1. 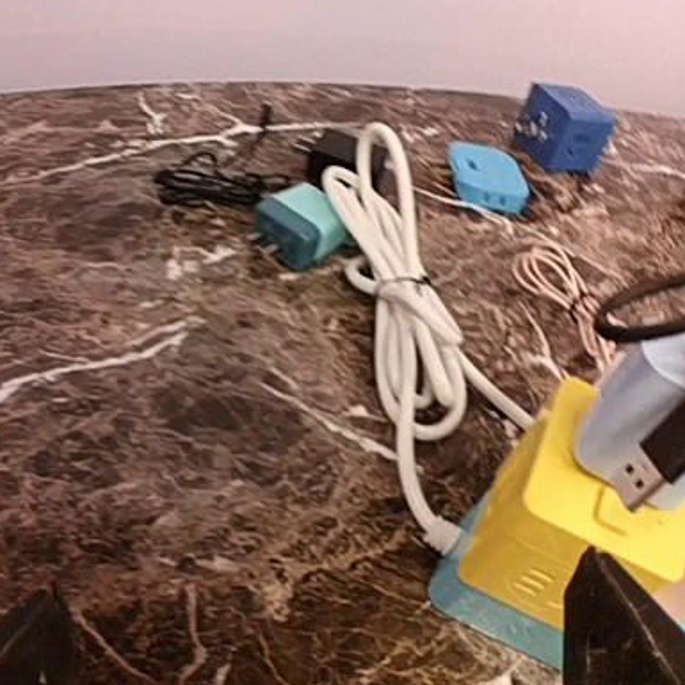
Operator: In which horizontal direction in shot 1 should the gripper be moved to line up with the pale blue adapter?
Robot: right
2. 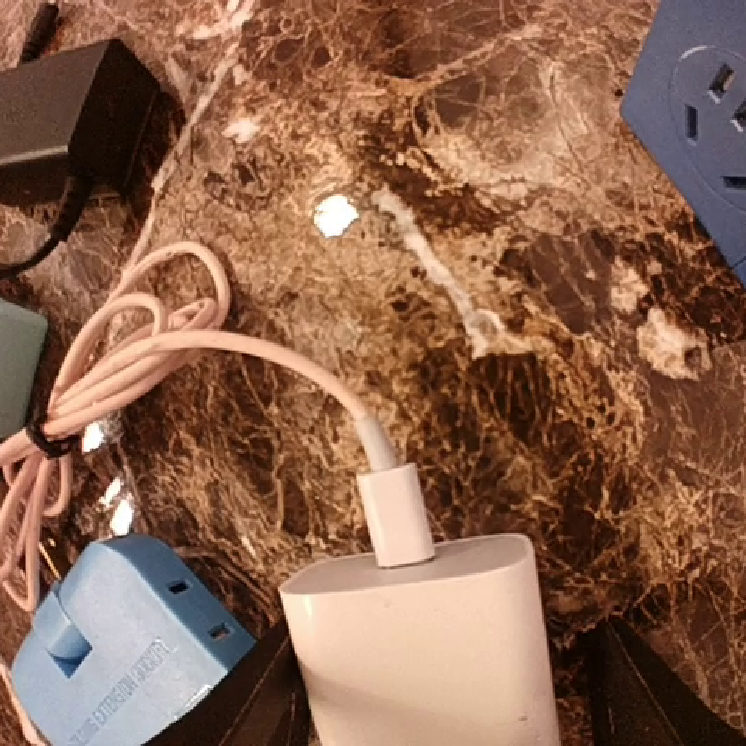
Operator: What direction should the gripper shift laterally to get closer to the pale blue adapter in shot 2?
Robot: left
